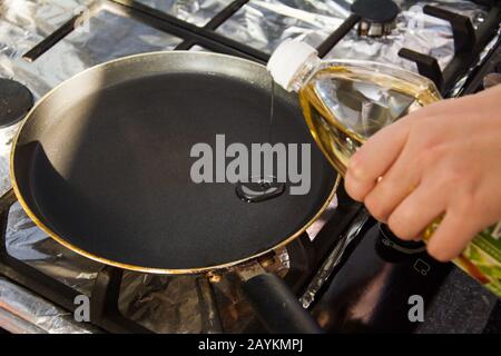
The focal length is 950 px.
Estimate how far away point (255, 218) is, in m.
0.690
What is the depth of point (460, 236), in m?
0.538
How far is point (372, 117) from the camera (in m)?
0.659
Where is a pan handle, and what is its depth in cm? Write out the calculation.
Position in the image: (277, 306)
Edge pixels: (244, 279), (318, 333)
Apparent span = √((318 − 244)² + (333 − 279)²) = 92 px
Actual span ≈ 5.6 cm
Distance = focal length × actual span / apparent span = 950 × 5.6 / 92 = 57.8 cm
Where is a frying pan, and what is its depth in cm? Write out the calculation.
Position in the image: (147, 162)
Edge pixels: (25, 120), (310, 223)
Apparent span = √((310 − 25)² + (223 − 120)²) = 303 px
Actual span ≈ 22.7 cm
Distance = focal length × actual span / apparent span = 950 × 22.7 / 303 = 71.2 cm
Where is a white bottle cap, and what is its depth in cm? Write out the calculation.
Position in the image: (288, 61)
Edge pixels: (275, 80), (303, 42)
Apparent span = √((303 − 275)² + (80 − 42)²) = 47 px
Actual span ≈ 3.0 cm
Distance = focal length × actual span / apparent span = 950 × 3.0 / 47 = 60.6 cm
